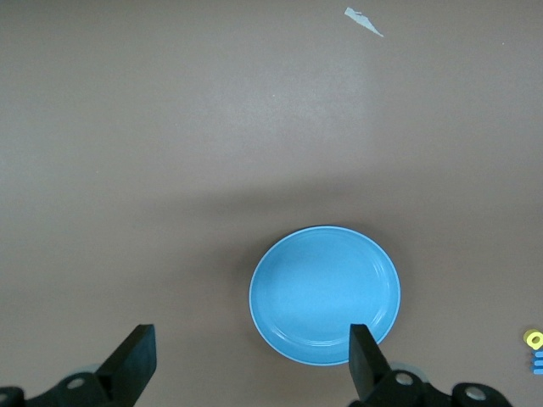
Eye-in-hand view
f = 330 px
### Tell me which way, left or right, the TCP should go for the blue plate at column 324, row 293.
Right.

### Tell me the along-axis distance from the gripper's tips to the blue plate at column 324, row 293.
277 millimeters.

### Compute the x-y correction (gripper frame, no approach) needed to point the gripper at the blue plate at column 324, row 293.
Right 78 millimeters, down 80 millimeters.

